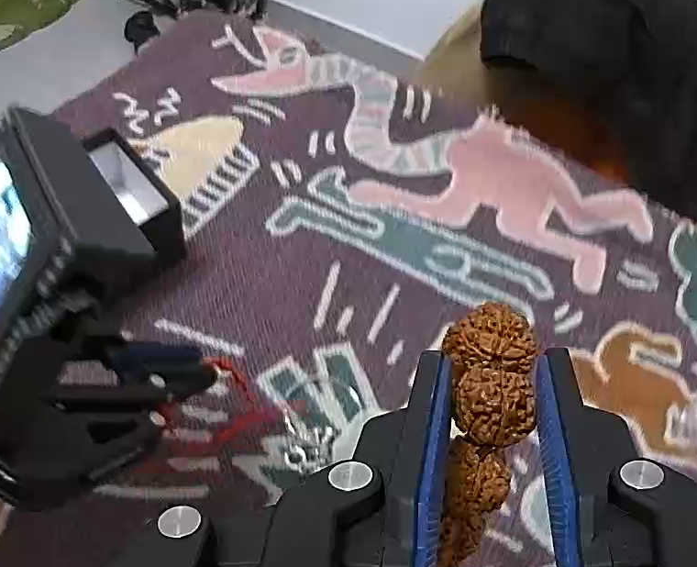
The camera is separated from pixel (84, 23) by 1863 millimetres.
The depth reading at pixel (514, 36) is 609 millimetres.
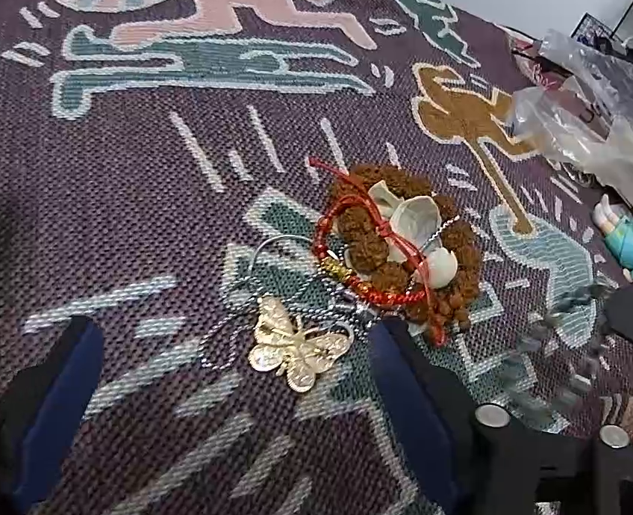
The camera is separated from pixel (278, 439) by 168 millimetres.
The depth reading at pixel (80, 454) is 135 millimetres.
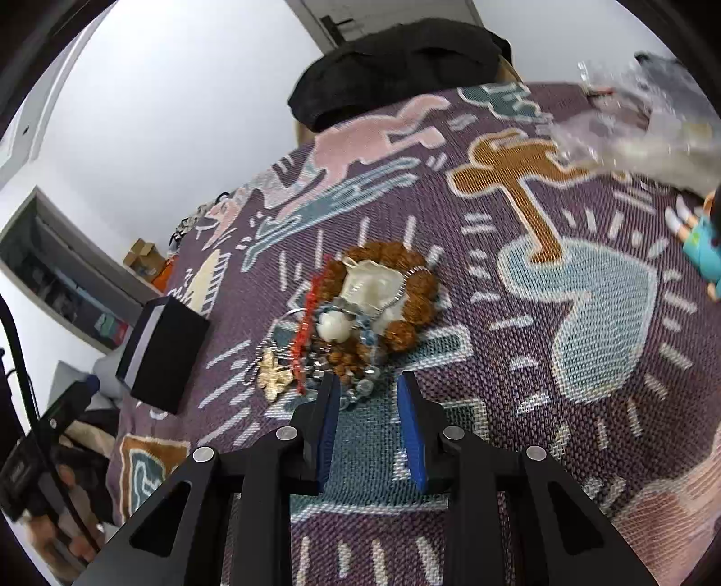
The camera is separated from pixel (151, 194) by 1509 millimetres.
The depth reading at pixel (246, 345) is 231 millimetres.
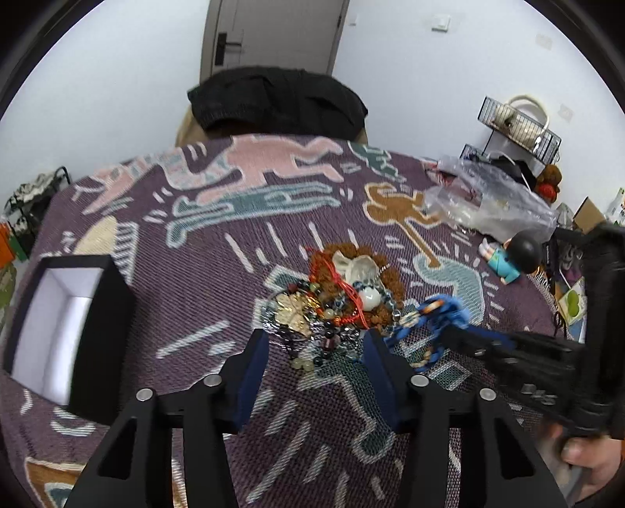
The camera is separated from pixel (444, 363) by 186 millimetres.
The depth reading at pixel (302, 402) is 150 millimetres.
